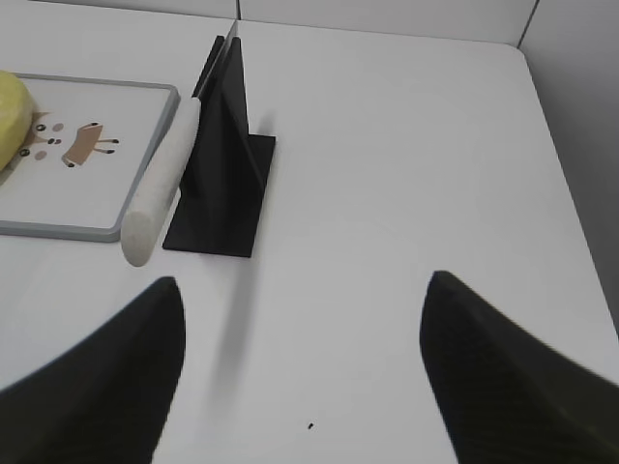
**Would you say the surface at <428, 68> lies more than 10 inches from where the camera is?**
yep

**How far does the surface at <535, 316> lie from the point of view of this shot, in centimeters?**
40.0 centimeters from the camera.

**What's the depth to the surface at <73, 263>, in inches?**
That's 16.3 inches.

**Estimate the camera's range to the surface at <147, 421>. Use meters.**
Approximately 0.096 meters.

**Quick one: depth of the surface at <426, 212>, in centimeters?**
The depth is 46.6 centimeters.

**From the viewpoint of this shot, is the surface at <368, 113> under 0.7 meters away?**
yep

